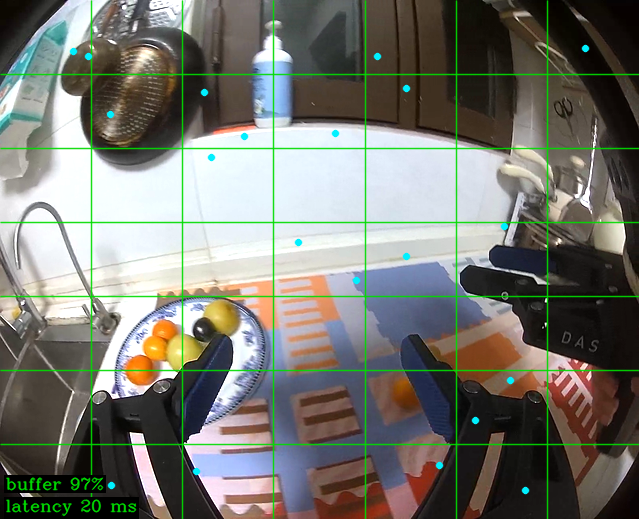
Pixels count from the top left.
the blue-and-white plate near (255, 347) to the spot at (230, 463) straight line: 5.6 inches
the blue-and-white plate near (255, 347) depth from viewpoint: 11.0 inches
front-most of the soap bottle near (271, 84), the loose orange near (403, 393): the loose orange
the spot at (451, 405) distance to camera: 2.4 inches
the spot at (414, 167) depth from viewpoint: 15.3 inches
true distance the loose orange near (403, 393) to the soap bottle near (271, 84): 16.7 inches
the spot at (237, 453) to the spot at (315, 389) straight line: 4.3 inches
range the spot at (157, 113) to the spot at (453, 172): 20.3 inches
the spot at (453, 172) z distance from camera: 16.0 inches
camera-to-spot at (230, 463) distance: 6.6 inches
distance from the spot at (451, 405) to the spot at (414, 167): 16.5 inches
